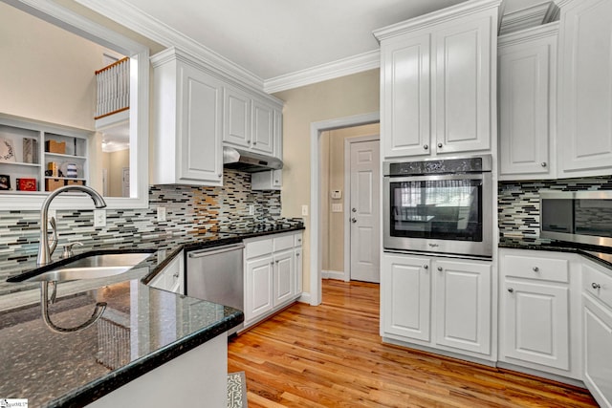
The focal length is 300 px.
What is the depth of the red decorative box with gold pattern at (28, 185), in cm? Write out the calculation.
Endpoints: (16, 184), (37, 184)
Physical span ≈ 29.4 cm
Apparent span = 37 - 16 = 21 px
Distance = focal length * physical span / apparent span = 300 * 29.4 / 21 = 420.0 cm
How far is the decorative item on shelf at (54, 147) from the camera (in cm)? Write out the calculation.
Endpoints: (44, 145), (66, 147)
Physical span ≈ 31.3 cm
Apparent span = sqrt((66 - 44)^2 + (147 - 145)^2) = 22 px
Distance = focal length * physical span / apparent span = 300 * 31.3 / 22 = 426.8 cm
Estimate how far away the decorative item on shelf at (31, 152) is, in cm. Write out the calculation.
Endpoints: (30, 137), (30, 163)
Physical span ≈ 36.7 cm
Apparent span = 163 - 137 = 26 px
Distance = focal length * physical span / apparent span = 300 * 36.7 / 26 = 423.5 cm
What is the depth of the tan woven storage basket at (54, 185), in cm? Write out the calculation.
Endpoints: (44, 184), (64, 184)
Physical span ≈ 29.7 cm
Apparent span = 64 - 44 = 20 px
Distance = focal length * physical span / apparent span = 300 * 29.7 / 20 = 445.5 cm
